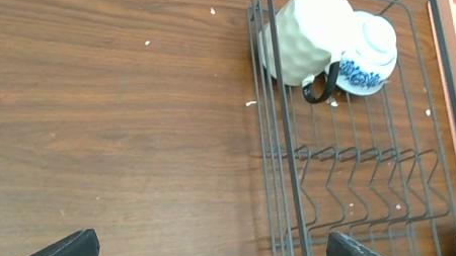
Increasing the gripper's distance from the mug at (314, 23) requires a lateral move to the left.
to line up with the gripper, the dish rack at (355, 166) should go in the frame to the left.
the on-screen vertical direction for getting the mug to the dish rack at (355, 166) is down
